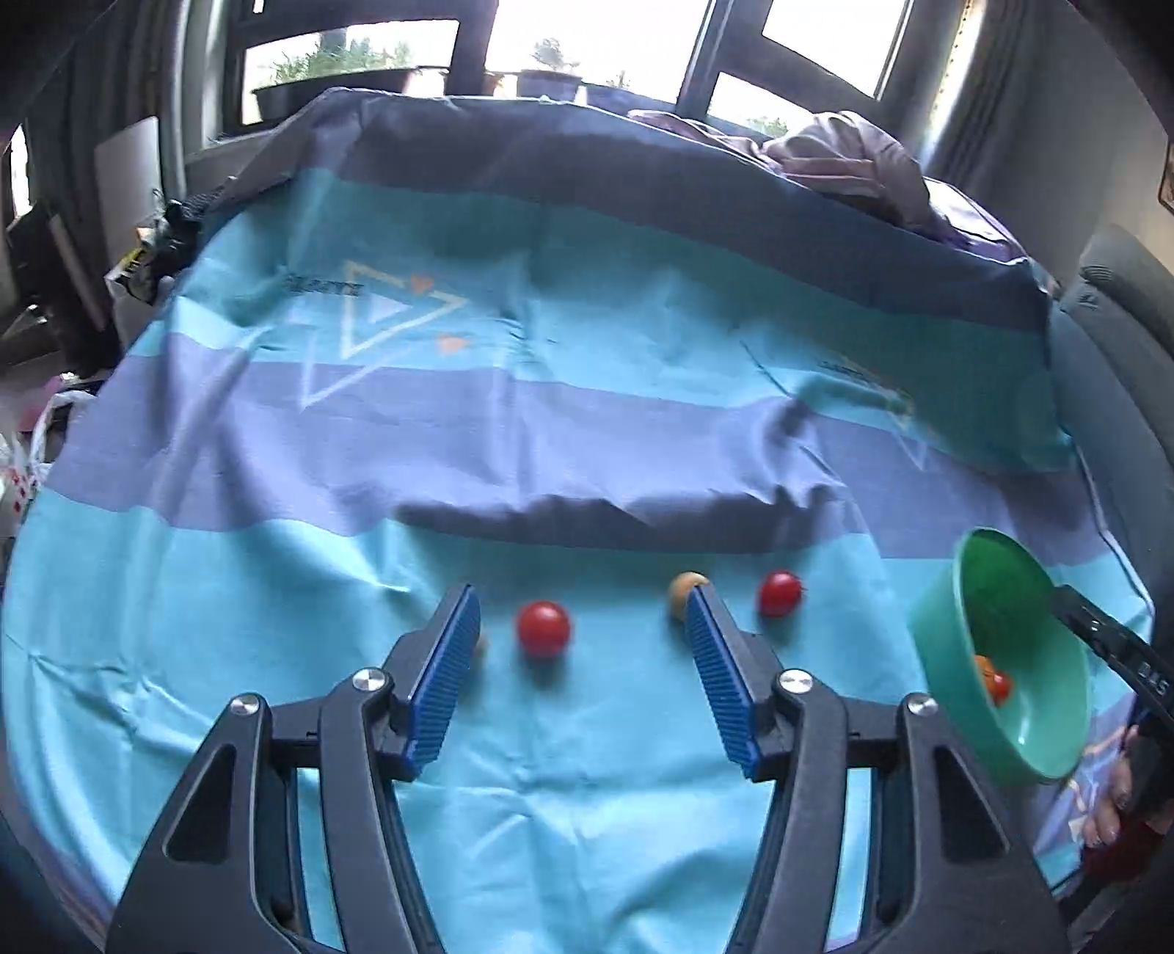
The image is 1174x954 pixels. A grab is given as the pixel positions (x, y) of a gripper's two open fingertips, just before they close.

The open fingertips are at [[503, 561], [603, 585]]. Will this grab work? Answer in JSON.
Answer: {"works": false, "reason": "misses"}

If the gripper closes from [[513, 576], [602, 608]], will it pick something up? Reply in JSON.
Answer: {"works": false, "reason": "misses"}

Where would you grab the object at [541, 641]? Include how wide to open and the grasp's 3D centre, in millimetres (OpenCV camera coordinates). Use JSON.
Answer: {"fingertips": [[496, 615], [590, 649]], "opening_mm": 49, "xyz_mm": [-22, 75, 213]}

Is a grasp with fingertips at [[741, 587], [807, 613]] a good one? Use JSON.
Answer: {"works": true}

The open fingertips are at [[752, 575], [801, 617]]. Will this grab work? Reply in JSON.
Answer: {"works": true}

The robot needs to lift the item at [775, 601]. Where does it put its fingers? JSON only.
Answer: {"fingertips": [[751, 568], [799, 628]]}

